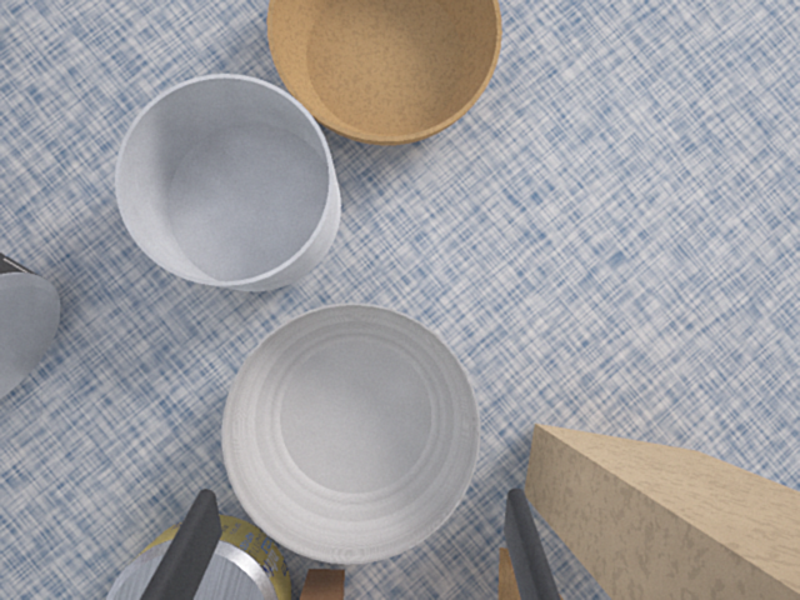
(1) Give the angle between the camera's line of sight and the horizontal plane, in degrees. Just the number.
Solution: 86
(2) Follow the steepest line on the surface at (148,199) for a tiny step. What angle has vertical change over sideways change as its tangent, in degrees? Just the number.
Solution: 89
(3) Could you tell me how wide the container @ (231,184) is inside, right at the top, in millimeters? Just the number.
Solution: 95
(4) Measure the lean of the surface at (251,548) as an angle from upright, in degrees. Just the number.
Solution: 0
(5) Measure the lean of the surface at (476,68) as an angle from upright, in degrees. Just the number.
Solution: 30
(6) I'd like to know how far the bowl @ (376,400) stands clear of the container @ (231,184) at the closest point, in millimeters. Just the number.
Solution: 21
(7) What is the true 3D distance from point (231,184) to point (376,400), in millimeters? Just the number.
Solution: 145
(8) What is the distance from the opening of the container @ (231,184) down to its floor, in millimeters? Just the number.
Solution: 47
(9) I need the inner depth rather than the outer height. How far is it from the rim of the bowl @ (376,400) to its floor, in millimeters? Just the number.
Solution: 35
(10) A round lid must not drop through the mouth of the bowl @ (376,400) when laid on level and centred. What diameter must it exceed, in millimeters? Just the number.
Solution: 120
